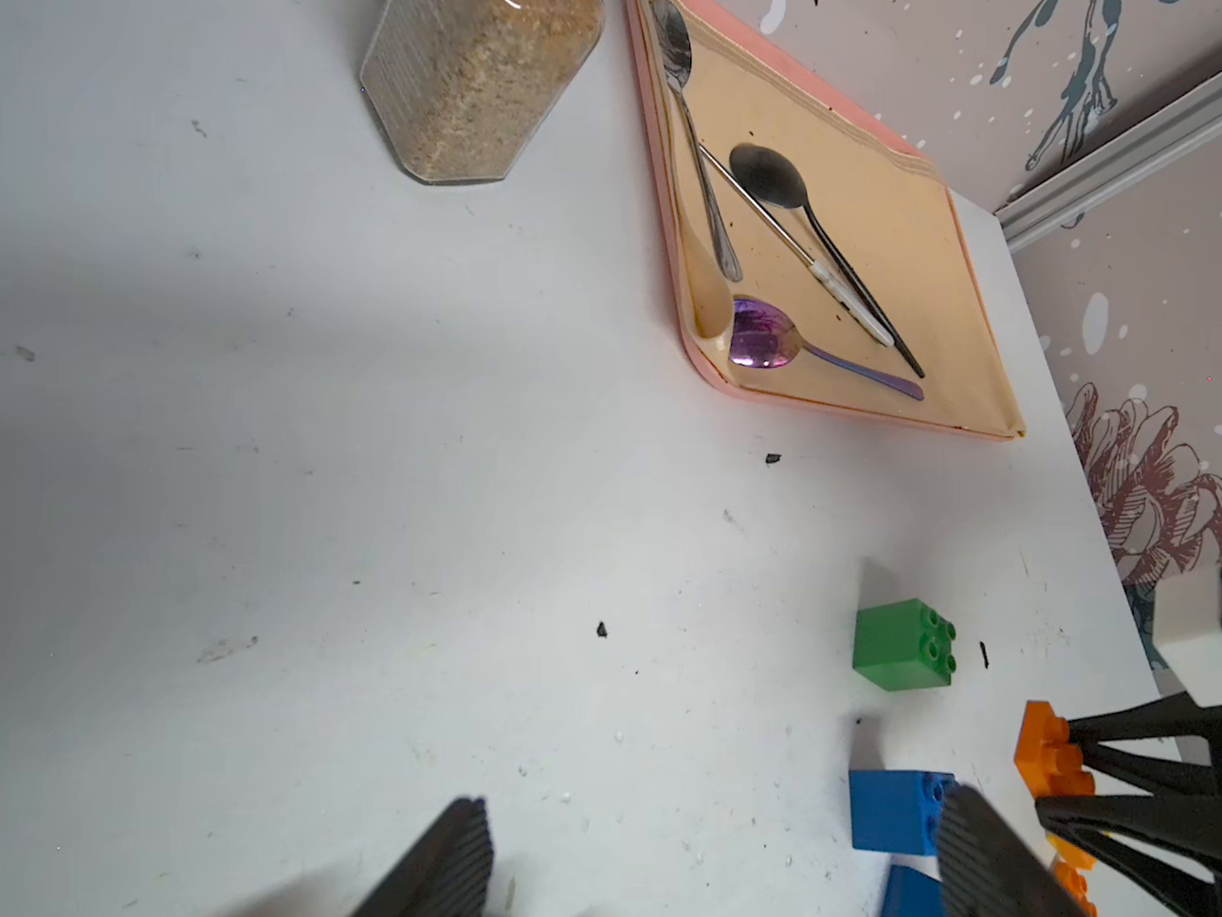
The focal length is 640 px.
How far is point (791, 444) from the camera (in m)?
0.361
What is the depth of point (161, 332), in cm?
18.2
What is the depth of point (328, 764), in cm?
17.7
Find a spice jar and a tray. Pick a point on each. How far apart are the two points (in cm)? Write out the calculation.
Spice jar: pixel (480, 66), depth ≈ 20.9 cm
Tray: pixel (913, 234), depth ≈ 54.1 cm
Offset in the image plane ≈ 25.5 cm
Depth offset = 54.1 - 20.9 = 33.2 cm
Total distance = √(offset in the image plane² + depth offset²) = √(25.5² + 33.2²) = 41.9 cm
